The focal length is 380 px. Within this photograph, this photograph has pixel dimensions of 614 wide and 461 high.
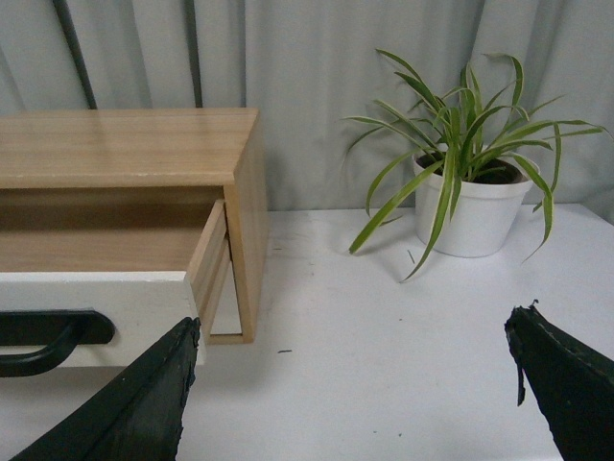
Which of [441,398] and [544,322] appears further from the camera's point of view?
[441,398]

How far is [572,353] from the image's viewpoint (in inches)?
3.09

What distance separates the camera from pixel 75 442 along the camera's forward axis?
6.2 cm

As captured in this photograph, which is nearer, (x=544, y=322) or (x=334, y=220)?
(x=544, y=322)

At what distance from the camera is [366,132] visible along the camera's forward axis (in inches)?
24.47

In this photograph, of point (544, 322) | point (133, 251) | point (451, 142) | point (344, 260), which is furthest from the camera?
point (344, 260)

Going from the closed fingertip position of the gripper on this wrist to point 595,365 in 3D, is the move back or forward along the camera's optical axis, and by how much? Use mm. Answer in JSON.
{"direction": "back", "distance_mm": 26}

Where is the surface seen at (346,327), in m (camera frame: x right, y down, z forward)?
(0.048, 0.111, 0.462)

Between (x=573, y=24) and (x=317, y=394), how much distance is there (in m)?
0.598

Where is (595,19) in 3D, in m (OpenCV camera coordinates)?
(0.398, -0.298, 0.525)

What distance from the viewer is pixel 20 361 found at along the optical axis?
21.5 centimetres

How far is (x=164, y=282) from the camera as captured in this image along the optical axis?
22.3cm

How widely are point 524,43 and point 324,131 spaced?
31.5 centimetres

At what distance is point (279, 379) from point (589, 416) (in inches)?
13.90

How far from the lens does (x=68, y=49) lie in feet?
1.818

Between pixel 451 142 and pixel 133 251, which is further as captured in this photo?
pixel 451 142

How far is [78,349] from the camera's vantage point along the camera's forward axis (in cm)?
24.8

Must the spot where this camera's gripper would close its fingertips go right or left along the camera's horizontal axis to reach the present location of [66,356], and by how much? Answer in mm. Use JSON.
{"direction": "left", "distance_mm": 152}

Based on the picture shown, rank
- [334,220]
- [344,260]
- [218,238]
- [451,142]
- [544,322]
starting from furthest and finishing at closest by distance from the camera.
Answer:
1. [334,220]
2. [344,260]
3. [451,142]
4. [218,238]
5. [544,322]

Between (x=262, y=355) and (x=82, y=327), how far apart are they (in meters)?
0.223

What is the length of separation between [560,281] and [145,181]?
541 mm

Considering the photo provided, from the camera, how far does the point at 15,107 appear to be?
0.587 metres

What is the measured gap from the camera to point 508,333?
102mm

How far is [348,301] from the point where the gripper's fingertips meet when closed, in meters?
0.409

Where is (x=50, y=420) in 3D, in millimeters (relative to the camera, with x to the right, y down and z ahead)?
(-245, 176, 360)

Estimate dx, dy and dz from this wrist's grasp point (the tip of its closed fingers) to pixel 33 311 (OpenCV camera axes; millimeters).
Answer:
(-175, 24, 130)

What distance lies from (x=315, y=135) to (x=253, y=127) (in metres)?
0.183
